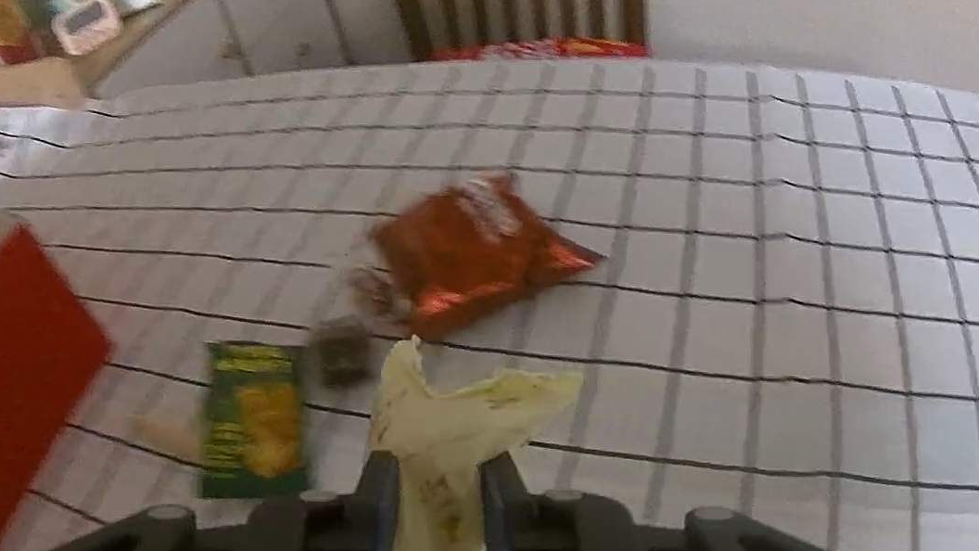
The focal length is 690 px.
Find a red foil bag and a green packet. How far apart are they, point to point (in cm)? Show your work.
Red foil bag: pixel (467, 252), depth ≈ 33.0 cm
Green packet: pixel (251, 407), depth ≈ 31.5 cm
Offset in the image plane ≈ 12.5 cm
Depth offset = 33.0 - 31.5 = 1.5 cm
Distance = √(offset in the image plane² + depth offset²) = √(12.5² + 1.5²) = 12.6 cm
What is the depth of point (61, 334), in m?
0.357
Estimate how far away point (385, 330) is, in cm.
35.7
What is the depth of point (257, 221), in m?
0.454
